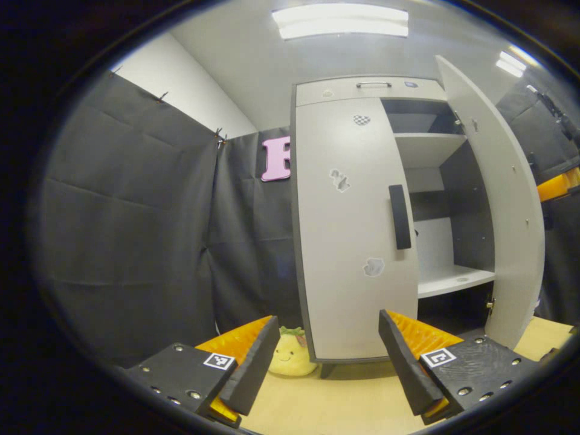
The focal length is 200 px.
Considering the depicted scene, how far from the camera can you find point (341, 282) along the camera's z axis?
37.6 centimetres

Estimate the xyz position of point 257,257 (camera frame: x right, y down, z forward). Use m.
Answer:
(-0.186, 0.244, 1.036)

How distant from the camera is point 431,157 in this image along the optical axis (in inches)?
19.80

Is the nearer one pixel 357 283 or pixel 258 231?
pixel 357 283

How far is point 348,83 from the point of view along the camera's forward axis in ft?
1.445

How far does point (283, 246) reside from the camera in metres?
1.019

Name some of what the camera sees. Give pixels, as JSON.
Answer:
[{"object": "shelves", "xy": [454, 279]}]

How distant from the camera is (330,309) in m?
0.378

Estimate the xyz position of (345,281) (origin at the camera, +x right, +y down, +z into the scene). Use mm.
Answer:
(112, 155, 373)

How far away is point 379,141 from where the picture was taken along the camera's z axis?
1.264 feet

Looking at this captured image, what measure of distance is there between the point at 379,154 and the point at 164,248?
36.53 inches

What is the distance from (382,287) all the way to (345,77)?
69.3 cm

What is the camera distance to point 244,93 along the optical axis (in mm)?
1781

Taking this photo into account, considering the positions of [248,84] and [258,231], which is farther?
[248,84]

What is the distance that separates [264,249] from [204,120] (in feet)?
4.443

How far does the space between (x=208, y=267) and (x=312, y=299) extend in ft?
2.725

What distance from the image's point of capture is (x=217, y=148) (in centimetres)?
121.3
